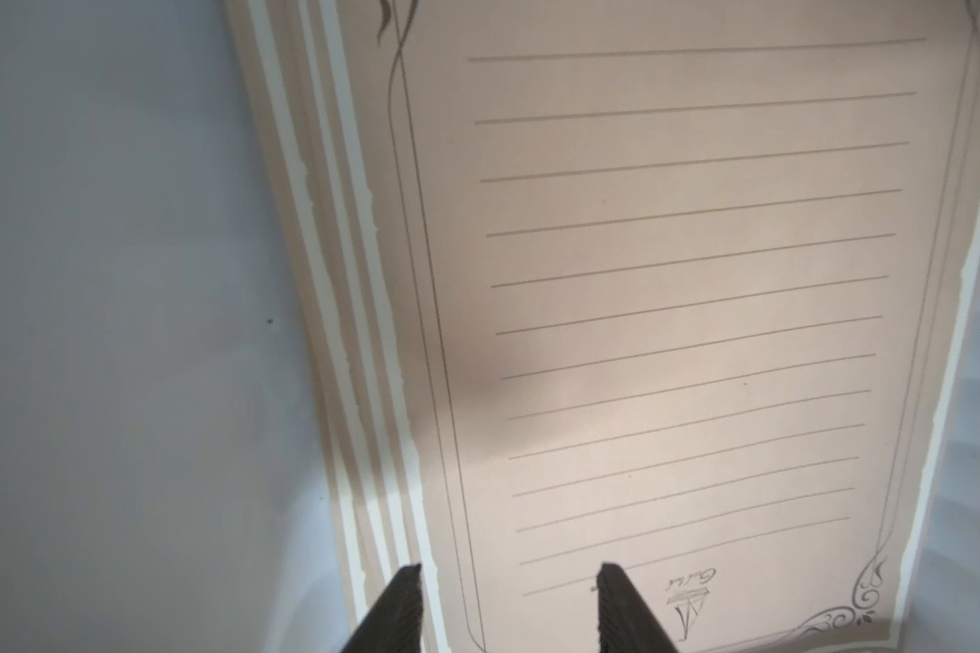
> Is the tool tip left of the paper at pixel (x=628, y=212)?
Yes
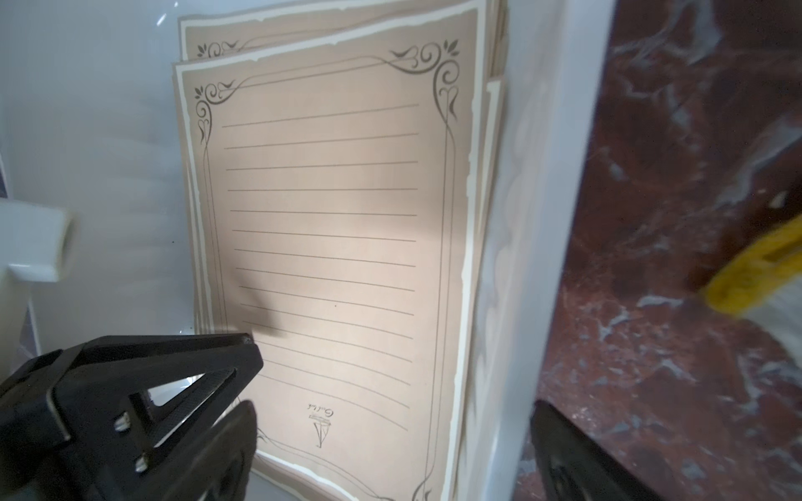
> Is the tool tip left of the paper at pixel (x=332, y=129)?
No
